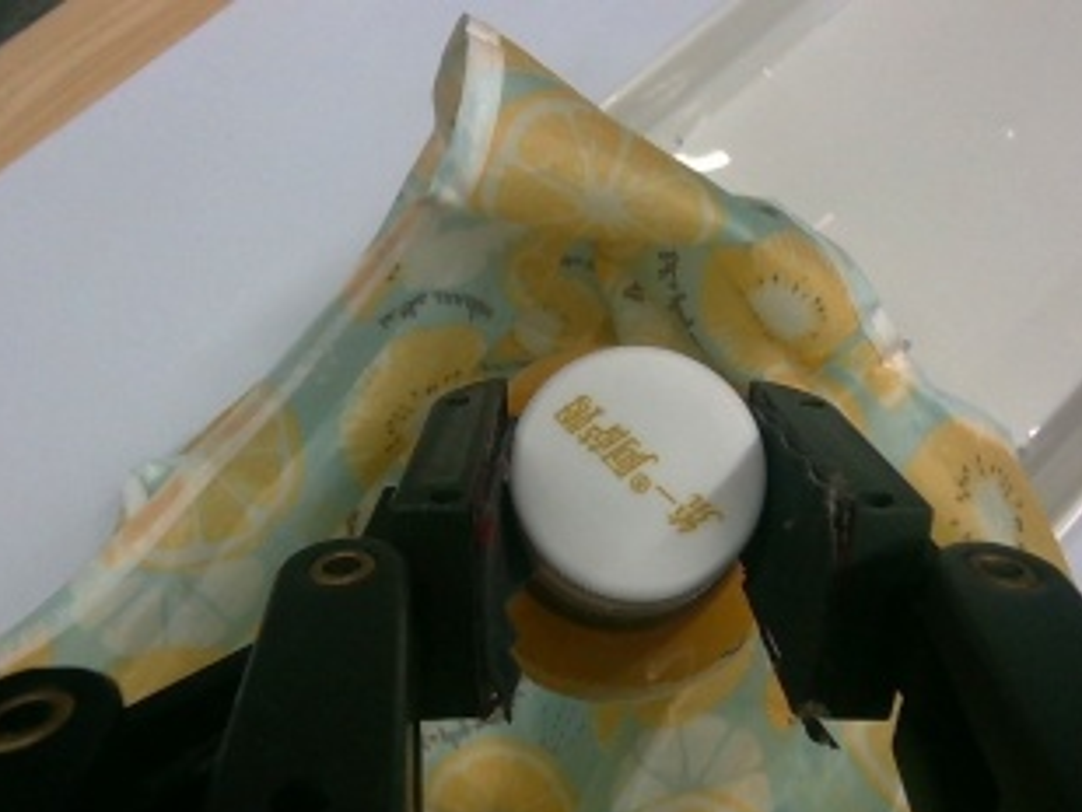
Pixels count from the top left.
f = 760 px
To pick up the white cap, how wide is it across in cm? Tell me briefly.

3.2 centimetres wide.

distance from camera to the white cap in cm? Answer in a sentence.

That's 9.6 centimetres.

What's the camera depth reading for the fruit-print bag in cm? Tell me briefly.

Estimated at 19.0 centimetres.

